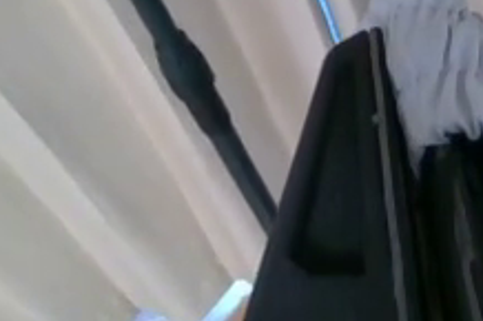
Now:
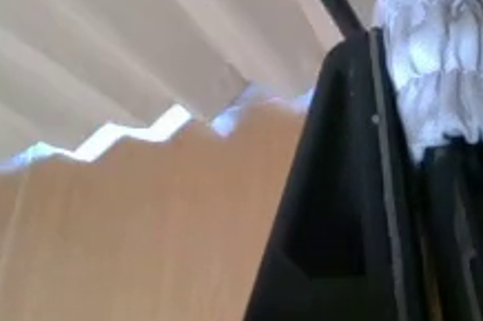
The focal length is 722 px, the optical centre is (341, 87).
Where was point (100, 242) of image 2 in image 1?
out of view
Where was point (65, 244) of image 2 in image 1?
out of view
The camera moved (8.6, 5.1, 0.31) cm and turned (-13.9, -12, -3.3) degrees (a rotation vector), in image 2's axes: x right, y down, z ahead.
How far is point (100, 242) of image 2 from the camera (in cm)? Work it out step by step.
Match in image 1: out of view, so can't triangulate
Estimated depth ≈ 148.5 cm
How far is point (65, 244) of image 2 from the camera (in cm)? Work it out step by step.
Match in image 1: out of view, so can't triangulate
Estimated depth ≈ 151.8 cm
